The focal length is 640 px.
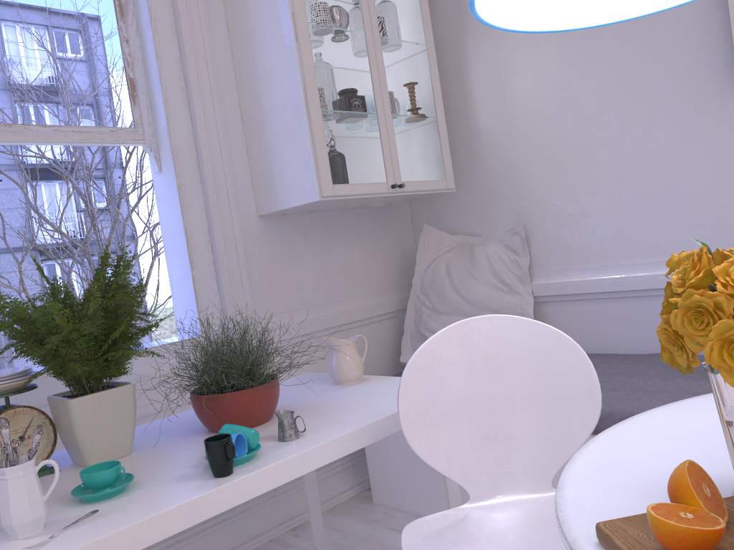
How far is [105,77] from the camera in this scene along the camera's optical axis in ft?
7.65

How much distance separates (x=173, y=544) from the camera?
7.23ft

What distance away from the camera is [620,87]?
95.6 inches

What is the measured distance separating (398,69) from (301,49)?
20.5 inches

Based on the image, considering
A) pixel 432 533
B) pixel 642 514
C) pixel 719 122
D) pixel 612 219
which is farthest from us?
pixel 612 219

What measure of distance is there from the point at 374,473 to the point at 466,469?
4.12 feet

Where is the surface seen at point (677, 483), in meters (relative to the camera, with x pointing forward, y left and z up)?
(0.73, -0.36, -0.24)

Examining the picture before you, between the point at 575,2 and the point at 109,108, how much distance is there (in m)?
1.72

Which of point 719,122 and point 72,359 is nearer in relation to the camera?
point 72,359

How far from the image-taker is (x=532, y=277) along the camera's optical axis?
2796mm

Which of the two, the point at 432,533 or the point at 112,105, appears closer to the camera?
the point at 432,533

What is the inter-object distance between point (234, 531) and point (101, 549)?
1397mm

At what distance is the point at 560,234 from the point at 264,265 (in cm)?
124

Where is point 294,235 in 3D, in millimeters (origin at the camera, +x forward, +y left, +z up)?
(2700, 309, 166)

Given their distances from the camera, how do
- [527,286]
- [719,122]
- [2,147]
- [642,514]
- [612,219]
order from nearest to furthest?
[642,514]
[719,122]
[612,219]
[527,286]
[2,147]

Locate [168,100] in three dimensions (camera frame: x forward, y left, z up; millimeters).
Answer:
(2379, 742, 653)

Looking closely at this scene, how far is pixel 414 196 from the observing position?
2.82 meters

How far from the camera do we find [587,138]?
2.54 m

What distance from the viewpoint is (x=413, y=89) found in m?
2.72

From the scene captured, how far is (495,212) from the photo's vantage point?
2.89 m

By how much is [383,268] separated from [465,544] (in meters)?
1.92

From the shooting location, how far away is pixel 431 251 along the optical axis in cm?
299

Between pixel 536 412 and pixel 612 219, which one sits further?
pixel 612 219
